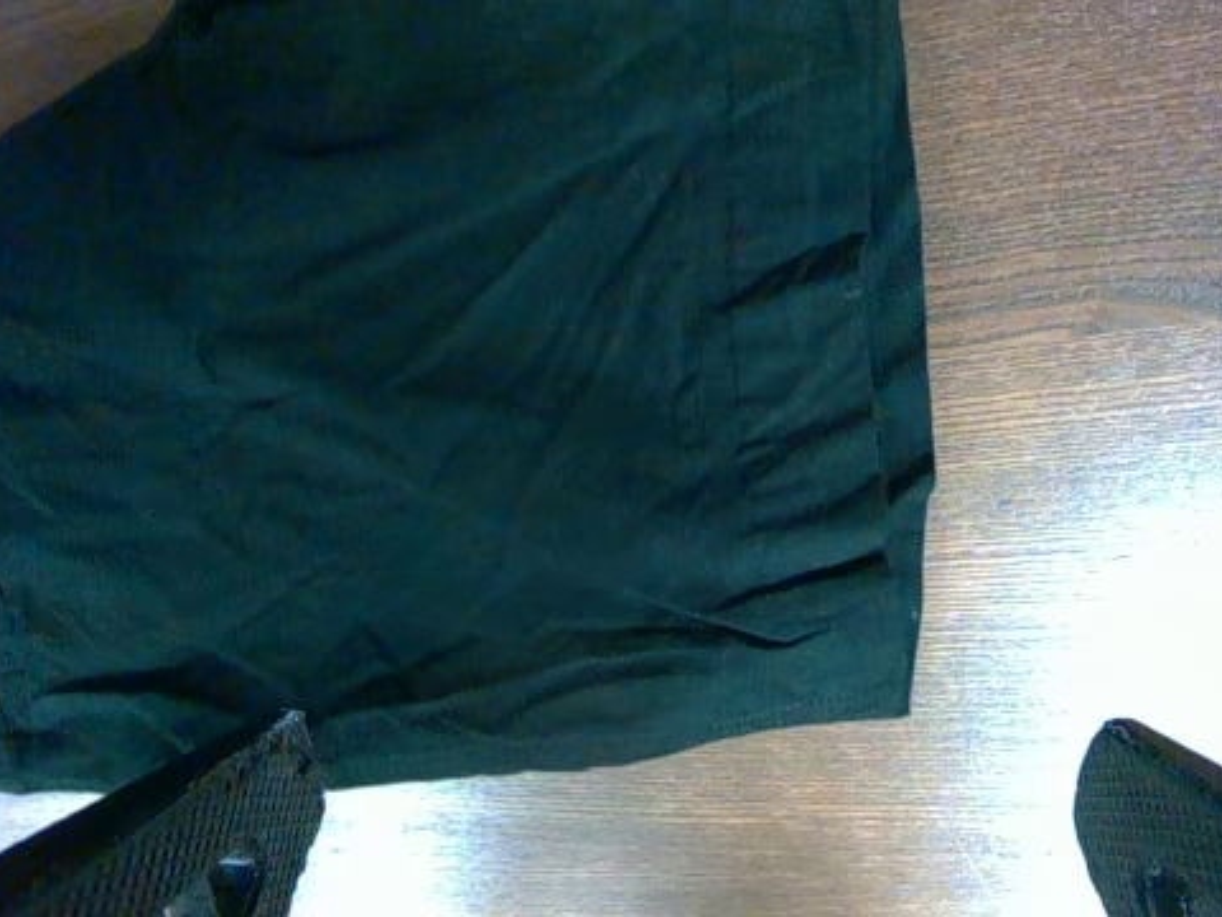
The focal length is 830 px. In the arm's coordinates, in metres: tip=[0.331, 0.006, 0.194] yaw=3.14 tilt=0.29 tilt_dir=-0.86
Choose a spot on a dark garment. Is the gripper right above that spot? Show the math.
Dark garment: at (413, 403)
Where the gripper would land: (812, 443)
Offset right in the image ~ -0.154 m
Offset up in the image ~ 0.008 m
Image right, in the arm's axes = (cos(yaw), sin(yaw)) = (cos(3.14), sin(3.14)) = (-1.000, 0.002)
Image up, in the arm's axes = (-sin(yaw), cos(yaw)) = (-0.002, -1.000)
Move = offset right * image right + offset up * image up = -0.154 * (-1.000, 0.002) + 0.008 * (-0.002, -1.000) = (0.154, -0.008) m
Goal = tip + move = (0.331, 0.006) + (0.154, -0.008) = (0.485, -0.002) m
Distance to move = sqrt(0.154**2 + (-0.008)**2) = 0.154 m
Lined up (within 0.02 m)? 0.154 >= 0.02, so no
